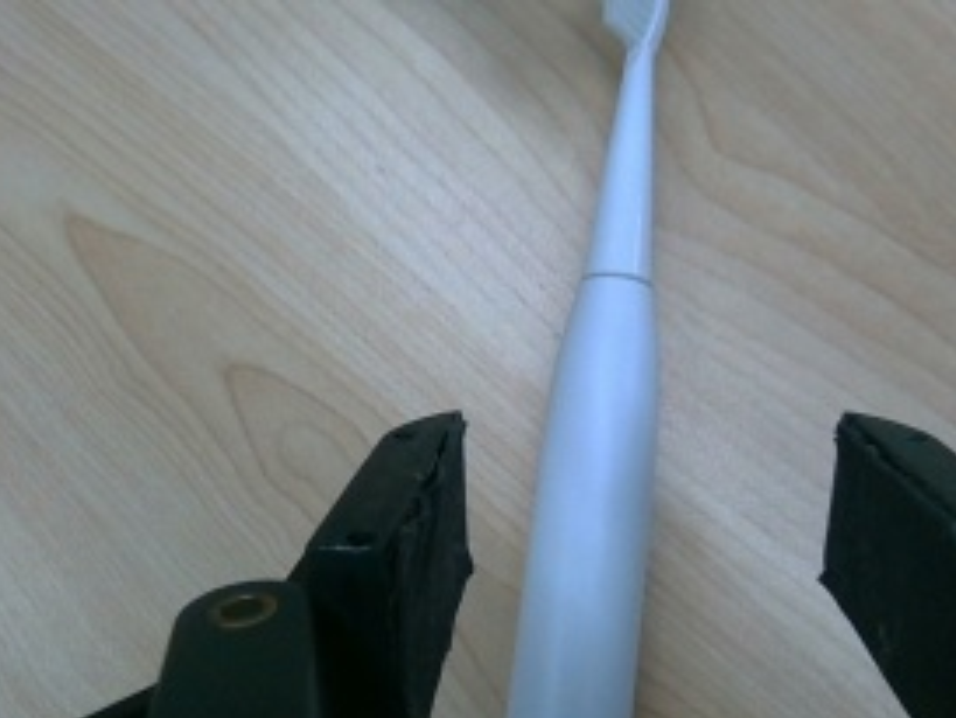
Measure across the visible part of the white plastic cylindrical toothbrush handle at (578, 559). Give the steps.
Actual size: about 2.3 cm
Endpoints: (529, 554), (644, 566)
Size in the image = sqrt((644 - 529)^2 + (566 - 554)^2) = 116 px
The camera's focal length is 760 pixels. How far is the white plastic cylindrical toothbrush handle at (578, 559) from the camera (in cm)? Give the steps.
Depth = focal length * actual size / size in the image = 760 * 2.3 / 116 = 15.1 cm
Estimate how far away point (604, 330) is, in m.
0.162
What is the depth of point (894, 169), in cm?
18.1
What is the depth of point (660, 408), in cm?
17.4
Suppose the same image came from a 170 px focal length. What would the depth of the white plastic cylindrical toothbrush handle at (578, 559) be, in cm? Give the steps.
Depth = focal length * actual size / size in the image = 170 * 2.3 / 116 = 3.4 cm
